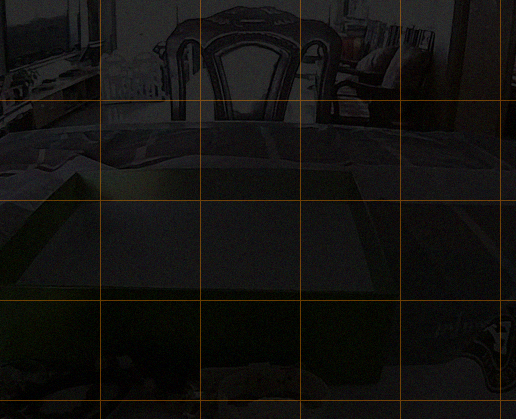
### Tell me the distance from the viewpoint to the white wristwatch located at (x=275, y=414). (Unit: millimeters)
213

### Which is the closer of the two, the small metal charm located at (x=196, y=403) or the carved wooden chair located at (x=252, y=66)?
small metal charm

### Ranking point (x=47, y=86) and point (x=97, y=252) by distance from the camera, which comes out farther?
point (x=47, y=86)

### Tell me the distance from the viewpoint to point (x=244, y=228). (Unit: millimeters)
445

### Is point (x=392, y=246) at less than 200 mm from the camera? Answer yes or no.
no

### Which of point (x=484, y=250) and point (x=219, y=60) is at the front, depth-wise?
point (x=484, y=250)

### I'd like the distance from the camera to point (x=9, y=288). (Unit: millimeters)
255

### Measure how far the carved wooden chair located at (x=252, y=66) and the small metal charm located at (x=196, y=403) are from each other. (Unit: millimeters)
1022

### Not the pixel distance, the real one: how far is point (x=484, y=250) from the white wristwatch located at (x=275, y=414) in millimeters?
336

